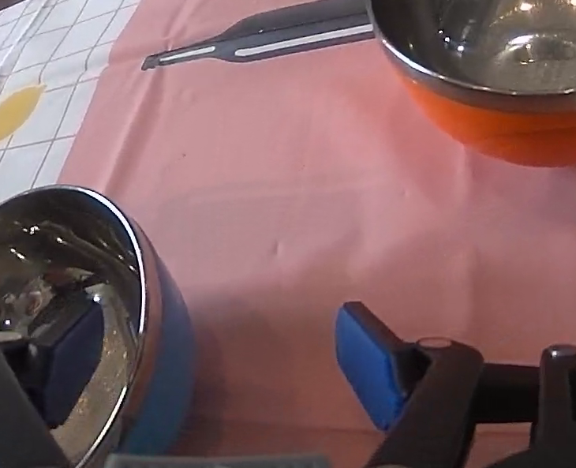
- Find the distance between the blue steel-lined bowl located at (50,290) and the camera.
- 21.5 centimeters
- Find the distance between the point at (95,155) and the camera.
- 32.8 centimeters
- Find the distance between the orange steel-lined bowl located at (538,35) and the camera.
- 20.8 centimeters
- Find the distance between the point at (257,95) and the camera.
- 30.3 centimeters
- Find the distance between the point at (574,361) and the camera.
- 8.6 centimeters
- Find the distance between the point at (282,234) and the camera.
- 25.0 centimeters
